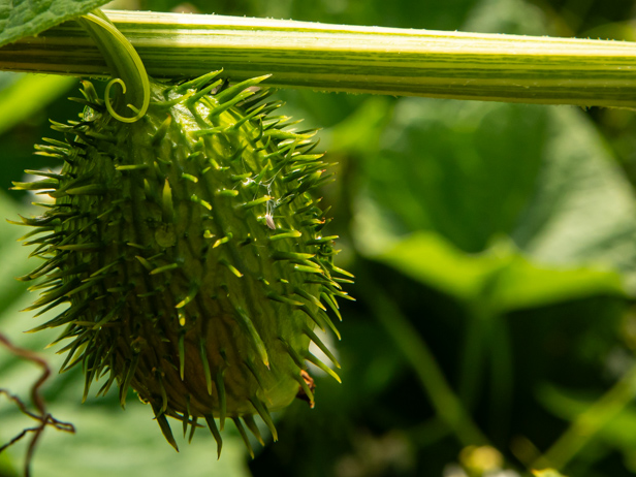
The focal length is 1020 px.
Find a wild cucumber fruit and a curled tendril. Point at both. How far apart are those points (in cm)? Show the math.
Wild cucumber fruit: pixel (189, 252), depth ≈ 14.2 cm
Curled tendril: pixel (119, 65), depth ≈ 13.4 cm
Gap in the image plane ≈ 2.7 cm
Depth gap = 14.2 − 13.4 = 0.8 cm
Distance = √(gap in the image plane² + depth gap²) = √(2.7² + 0.8²) = 2.8 cm
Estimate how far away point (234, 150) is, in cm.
14.8
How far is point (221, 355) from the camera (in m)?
0.145
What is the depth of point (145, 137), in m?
0.143
